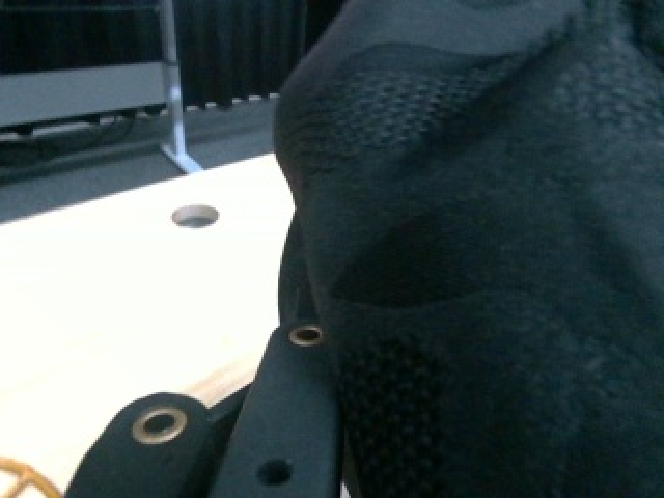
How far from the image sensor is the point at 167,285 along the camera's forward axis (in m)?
0.387

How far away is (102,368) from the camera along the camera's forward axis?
31.2 centimetres

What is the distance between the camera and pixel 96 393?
0.295 meters

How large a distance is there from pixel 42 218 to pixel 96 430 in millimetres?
266

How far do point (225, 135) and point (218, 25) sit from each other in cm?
53.7

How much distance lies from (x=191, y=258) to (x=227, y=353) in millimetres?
123

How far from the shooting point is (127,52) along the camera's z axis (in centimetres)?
179.4

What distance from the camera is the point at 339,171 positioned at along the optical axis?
0.072 meters

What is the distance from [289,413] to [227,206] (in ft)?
1.494

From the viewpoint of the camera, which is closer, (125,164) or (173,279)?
(173,279)

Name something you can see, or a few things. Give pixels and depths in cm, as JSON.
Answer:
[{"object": "fabric", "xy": [546, 270], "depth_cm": 5.9}]

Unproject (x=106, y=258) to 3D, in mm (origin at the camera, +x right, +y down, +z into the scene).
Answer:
(-207, 8, 408)

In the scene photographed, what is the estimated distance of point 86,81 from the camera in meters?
1.525

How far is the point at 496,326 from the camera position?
0.196ft

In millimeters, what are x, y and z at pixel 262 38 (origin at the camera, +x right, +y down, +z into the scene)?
(-364, -1100, 2336)

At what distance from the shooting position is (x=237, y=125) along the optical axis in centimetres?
223.8

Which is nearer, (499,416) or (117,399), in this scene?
(499,416)

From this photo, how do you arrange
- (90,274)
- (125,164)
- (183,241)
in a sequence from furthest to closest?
(125,164), (183,241), (90,274)
